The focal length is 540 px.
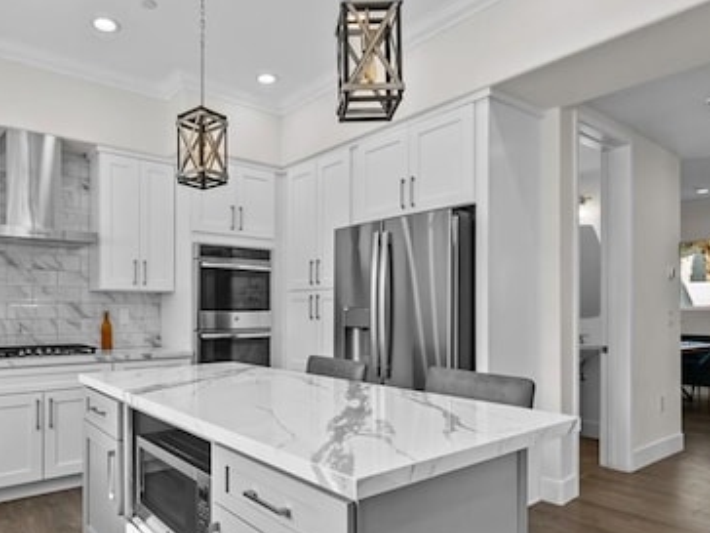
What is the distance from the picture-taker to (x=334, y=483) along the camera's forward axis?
1.02 metres

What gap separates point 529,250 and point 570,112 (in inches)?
36.9

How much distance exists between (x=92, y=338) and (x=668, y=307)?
4.76m

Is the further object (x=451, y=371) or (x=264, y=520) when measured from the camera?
(x=451, y=371)

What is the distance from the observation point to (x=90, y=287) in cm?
392

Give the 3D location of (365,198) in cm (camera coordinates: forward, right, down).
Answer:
(393, 4, -46)

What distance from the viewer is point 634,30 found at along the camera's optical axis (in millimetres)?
2656

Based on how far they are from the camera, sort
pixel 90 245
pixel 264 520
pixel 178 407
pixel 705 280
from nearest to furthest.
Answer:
1. pixel 264 520
2. pixel 178 407
3. pixel 90 245
4. pixel 705 280

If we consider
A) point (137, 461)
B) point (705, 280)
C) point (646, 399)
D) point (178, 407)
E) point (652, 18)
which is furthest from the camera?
point (705, 280)

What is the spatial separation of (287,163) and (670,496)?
3654mm

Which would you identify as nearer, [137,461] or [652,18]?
[137,461]

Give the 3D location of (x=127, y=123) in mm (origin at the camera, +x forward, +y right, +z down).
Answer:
(4014, -1756, -1080)

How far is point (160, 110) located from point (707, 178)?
21.8 ft

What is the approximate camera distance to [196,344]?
401 centimetres

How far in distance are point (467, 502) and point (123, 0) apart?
317cm

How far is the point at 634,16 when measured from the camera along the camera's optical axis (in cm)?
266

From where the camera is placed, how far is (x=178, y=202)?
4181mm

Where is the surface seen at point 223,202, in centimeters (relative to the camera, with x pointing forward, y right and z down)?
(434, -110, -51)

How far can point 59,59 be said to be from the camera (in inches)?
143

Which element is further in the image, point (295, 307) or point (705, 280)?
point (705, 280)

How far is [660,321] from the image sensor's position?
484cm

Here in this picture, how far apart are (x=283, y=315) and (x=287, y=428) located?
10.7 feet

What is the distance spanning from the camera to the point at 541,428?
144 centimetres
